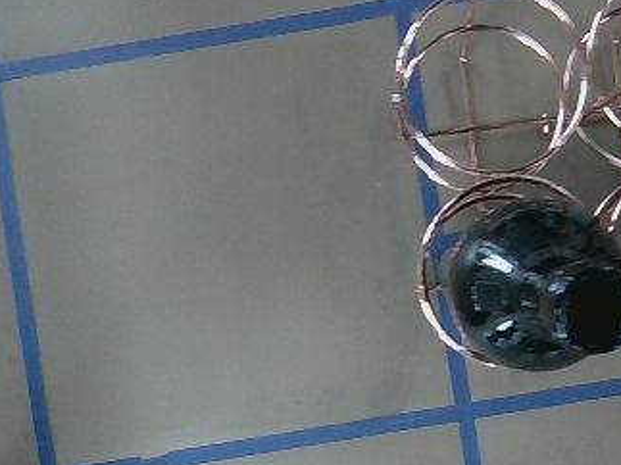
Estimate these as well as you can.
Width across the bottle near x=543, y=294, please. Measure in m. 0.07 meters
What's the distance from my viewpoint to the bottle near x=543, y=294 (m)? 0.28 meters
